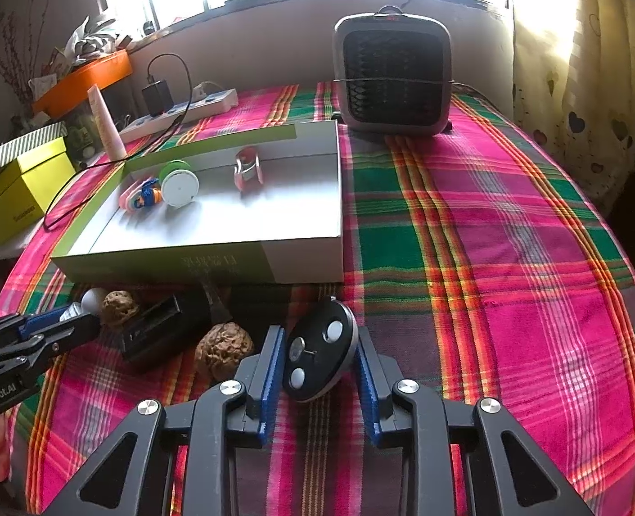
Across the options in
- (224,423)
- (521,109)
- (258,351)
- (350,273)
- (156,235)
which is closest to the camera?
(224,423)

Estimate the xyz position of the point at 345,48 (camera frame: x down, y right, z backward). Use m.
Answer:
(-0.198, 0.027, -0.207)

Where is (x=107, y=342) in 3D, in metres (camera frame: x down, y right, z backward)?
(0.056, -0.140, -0.140)

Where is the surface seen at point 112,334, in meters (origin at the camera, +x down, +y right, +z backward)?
(0.051, -0.138, -0.144)

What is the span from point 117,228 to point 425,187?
28.3 cm

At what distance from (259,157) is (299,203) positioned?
0.08 m

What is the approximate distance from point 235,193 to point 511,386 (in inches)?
9.24

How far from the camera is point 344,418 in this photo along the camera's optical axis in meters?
0.10

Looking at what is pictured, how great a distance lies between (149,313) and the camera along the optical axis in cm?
12.7

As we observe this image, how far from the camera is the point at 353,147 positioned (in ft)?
0.83

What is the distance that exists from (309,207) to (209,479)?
0.18 metres

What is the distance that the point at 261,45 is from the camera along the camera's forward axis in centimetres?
46.3

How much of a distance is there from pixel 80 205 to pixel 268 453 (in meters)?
0.38

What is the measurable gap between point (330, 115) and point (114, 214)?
0.936 ft

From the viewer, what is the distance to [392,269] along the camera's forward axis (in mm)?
154

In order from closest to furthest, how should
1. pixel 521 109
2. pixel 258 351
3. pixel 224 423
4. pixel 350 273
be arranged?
pixel 224 423 → pixel 258 351 → pixel 350 273 → pixel 521 109

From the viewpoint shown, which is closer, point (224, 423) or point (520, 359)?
point (224, 423)

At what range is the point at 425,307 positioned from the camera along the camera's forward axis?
13.6cm

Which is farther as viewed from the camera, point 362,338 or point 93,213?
point 93,213

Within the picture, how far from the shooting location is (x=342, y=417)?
106mm

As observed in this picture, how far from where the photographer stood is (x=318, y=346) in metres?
0.11

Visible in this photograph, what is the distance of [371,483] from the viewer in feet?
0.28

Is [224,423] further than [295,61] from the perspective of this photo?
No
